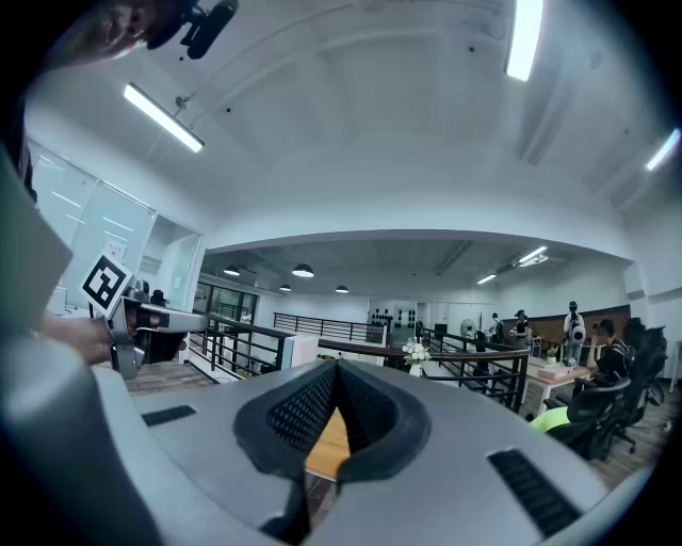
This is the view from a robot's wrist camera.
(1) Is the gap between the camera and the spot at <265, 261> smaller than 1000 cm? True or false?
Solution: True.
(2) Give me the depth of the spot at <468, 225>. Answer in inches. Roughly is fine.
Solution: 51 in.
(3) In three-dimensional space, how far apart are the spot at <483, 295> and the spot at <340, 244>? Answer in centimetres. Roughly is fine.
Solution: 545 cm.
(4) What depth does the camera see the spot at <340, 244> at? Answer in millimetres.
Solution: 4715 mm.
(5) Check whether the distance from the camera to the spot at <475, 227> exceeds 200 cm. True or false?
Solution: False.
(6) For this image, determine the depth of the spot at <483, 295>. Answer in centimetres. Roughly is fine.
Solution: 472 cm.
